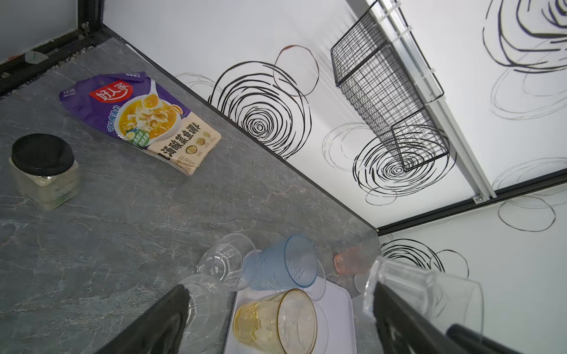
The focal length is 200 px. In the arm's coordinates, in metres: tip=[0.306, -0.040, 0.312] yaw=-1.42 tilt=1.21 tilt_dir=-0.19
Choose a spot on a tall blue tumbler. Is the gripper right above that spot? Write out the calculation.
Tall blue tumbler: pixel (282, 275)
Spot straight below the gripper: (139, 315)
Offset right in the picture ≈ 0.163 m
Offset up in the picture ≈ 0.052 m
Picture right, in the arm's axes = (cos(yaw), sin(yaw)) = (cos(-1.42), sin(-1.42)) = (0.150, -0.989)
Picture up, in the arm's axes = (-sin(yaw), cos(yaw)) = (0.989, 0.150)
Move = offset right · picture right + offset up · picture up = 0.163 · (0.150, -0.989) + 0.052 · (0.989, 0.150) = (0.076, -0.153) m
Goal = tip + move = (0.306, -0.040) + (0.076, -0.153) = (0.382, -0.193) m
Length of the move = √(0.076² + (-0.153)²) = 0.171 m
Lined up (within 0.02 m)? 0.171 ≥ 0.02, so no
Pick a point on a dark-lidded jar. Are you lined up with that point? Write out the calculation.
Dark-lidded jar: pixel (46, 183)
Spot straight below the gripper: (139, 315)
Offset right in the picture ≈ -0.146 m
Offset up in the picture ≈ 0.109 m
Picture right, in the arm's axes = (cos(yaw), sin(yaw)) = (cos(-1.42), sin(-1.42)) = (0.150, -0.989)
Picture up, in the arm's axes = (-sin(yaw), cos(yaw)) = (0.989, 0.150)
Move = offset right · picture right + offset up · picture up = -0.146 · (0.150, -0.989) + 0.109 · (0.989, 0.150) = (0.086, 0.161) m
Goal = tip + move = (0.306, -0.040) + (0.086, 0.161) = (0.392, 0.121) m
Length of the move = √(0.086² + 0.161²) = 0.183 m
Lined up (within 0.02 m)? 0.183 ≥ 0.02, so no
